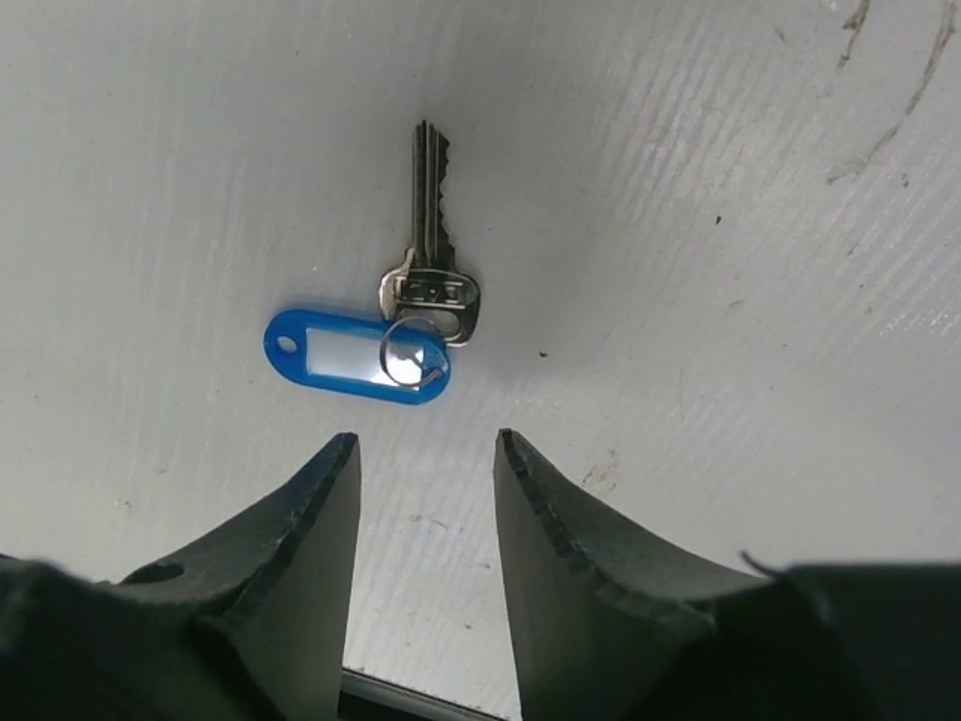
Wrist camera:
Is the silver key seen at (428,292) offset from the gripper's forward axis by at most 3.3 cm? yes
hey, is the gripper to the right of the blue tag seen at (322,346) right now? yes
